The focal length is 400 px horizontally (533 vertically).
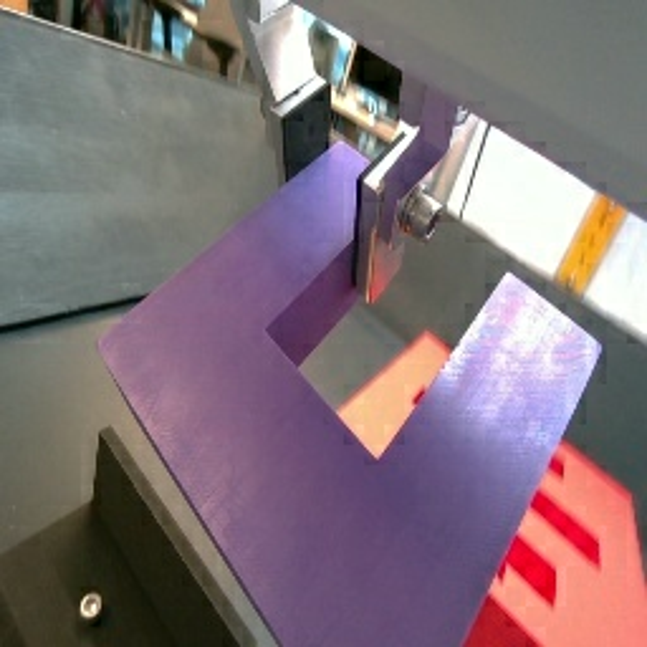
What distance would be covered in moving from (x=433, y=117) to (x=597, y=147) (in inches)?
2.29

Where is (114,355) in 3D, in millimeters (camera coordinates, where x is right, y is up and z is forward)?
(-55, -7, 107)

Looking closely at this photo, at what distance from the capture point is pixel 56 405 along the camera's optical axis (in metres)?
0.276

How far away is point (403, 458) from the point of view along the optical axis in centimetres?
9.5

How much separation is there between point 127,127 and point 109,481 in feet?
1.010

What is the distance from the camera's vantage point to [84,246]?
1.165 feet

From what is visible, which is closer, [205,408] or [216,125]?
[205,408]

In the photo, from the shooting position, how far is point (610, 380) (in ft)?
1.479

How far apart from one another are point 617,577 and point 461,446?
29.4 cm

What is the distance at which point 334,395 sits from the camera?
16.26 inches

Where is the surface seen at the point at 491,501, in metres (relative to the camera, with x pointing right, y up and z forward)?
(0.040, -0.031, 0.090)

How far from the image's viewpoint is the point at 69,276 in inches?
13.40

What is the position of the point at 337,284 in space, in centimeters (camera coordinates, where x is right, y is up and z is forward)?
(0.7, 1.0, 13.0)

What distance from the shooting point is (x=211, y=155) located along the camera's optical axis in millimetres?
500

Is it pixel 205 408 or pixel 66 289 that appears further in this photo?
pixel 66 289

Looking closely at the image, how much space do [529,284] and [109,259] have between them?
18.63 inches

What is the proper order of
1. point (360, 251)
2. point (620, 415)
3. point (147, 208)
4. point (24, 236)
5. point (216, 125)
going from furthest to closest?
point (216, 125) > point (620, 415) > point (147, 208) > point (24, 236) > point (360, 251)

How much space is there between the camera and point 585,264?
19.95 inches

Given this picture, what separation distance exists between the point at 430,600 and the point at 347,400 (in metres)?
0.336

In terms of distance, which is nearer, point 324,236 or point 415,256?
point 324,236

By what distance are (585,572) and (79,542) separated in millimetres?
332

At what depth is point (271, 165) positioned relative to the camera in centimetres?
59.7

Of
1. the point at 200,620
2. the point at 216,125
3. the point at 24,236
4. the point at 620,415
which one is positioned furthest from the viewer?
the point at 216,125
